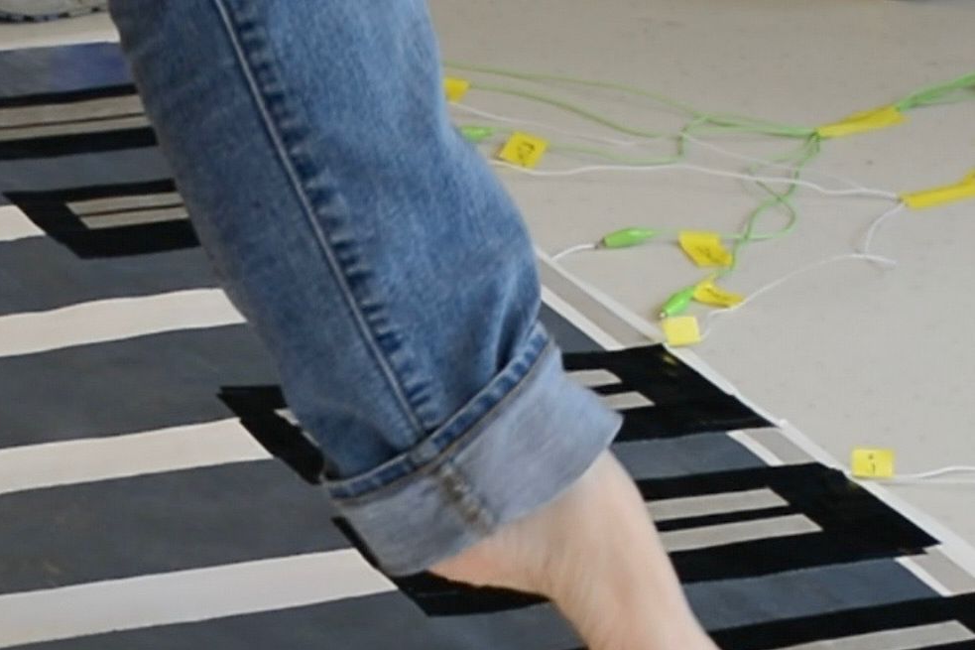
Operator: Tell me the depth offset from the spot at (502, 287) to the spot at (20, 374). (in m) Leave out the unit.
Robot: 0.56
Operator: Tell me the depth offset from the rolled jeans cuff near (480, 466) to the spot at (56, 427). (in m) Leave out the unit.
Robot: 0.47
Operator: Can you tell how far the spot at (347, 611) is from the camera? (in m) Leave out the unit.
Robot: 2.29
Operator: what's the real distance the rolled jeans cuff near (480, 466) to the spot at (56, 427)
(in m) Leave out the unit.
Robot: 0.54
